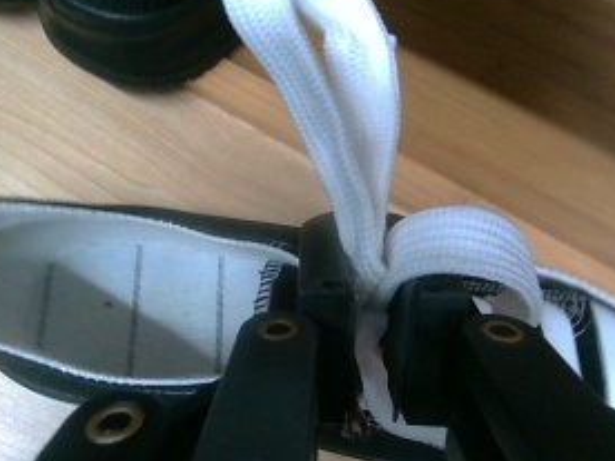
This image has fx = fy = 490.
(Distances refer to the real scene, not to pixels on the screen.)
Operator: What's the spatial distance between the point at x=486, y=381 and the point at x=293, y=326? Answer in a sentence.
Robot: That's roughly 1.1 inches.
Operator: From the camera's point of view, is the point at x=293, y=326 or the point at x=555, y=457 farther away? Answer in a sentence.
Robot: The farther one is the point at x=293, y=326.
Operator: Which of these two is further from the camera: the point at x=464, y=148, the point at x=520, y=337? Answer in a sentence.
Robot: The point at x=464, y=148 is the more distant one.
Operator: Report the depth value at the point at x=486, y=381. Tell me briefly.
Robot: Roughly 2.5 inches.
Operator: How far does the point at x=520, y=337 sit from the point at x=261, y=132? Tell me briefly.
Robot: Straight line: 7.2 inches.
